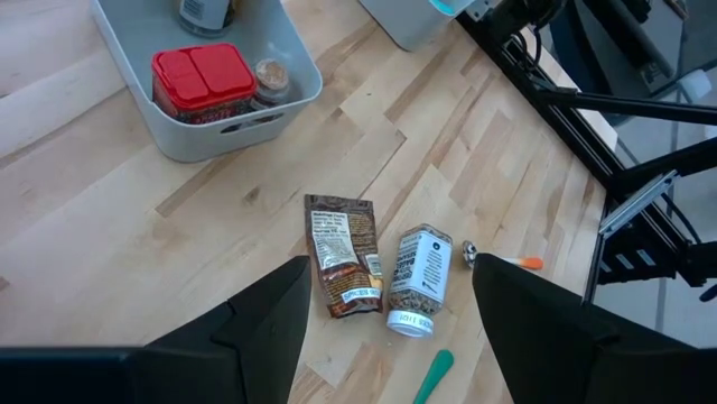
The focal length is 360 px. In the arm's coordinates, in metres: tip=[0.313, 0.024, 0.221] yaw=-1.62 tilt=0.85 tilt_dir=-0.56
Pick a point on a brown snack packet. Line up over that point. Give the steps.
Brown snack packet: at (340, 253)
Where the gripper would land: (240, 316)
Gap right in the picture ≈ 0.084 m
Gap up in the picture ≈ 0.062 m
Picture right, in the arm's axes = (cos(yaw), sin(yaw)) = (cos(-1.62), sin(-1.62)) = (-0.049, -0.999)
Picture up, in the arm's axes = (-sin(yaw), cos(yaw)) = (0.999, -0.049)
Move = gap right · picture right + gap up · picture up = 0.084 · (-0.049, -0.999) + 0.062 · (0.999, -0.049) = (0.058, -0.087) m
New position = tip + move = (0.313, 0.024) + (0.058, -0.087) = (0.371, -0.063) m
Distance to move = √(0.058² + (-0.087)²) = 0.105 m
Lined up already (within 0.02 m)? 0.105 ≥ 0.02, so no
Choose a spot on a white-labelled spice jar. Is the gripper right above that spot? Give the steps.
White-labelled spice jar: at (418, 278)
Where the gripper would land: (240, 316)
Gap right in the picture ≈ 0.155 m
Gap up in the picture ≈ 0.039 m
Picture right, in the arm's axes = (cos(yaw), sin(yaw)) = (cos(-1.62), sin(-1.62)) = (-0.049, -0.999)
Picture up, in the arm's axes = (-sin(yaw), cos(yaw)) = (0.999, -0.049)
Move = gap right · picture right + gap up · picture up = 0.155 · (-0.049, -0.999) + 0.039 · (0.999, -0.049) = (0.031, -0.157) m
New position = tip + move = (0.313, 0.024) + (0.031, -0.157) = (0.344, -0.133) m
Distance to move = √(0.031² + (-0.157)²) = 0.160 m
Lined up (within 0.02 m)? 0.160 ≥ 0.02, so no
